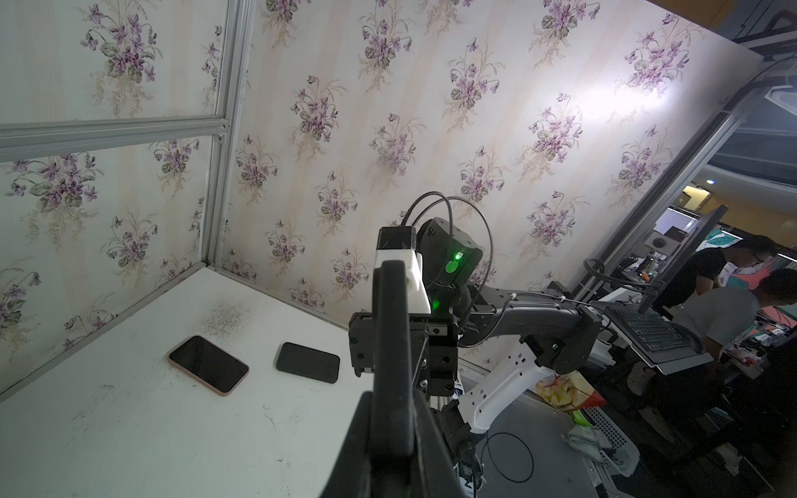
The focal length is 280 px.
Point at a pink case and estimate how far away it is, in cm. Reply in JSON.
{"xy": [209, 364], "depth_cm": 59.6}
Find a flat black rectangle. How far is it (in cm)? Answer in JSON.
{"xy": [308, 362], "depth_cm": 69.7}
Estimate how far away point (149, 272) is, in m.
0.692
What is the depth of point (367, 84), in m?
0.676
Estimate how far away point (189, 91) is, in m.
0.607
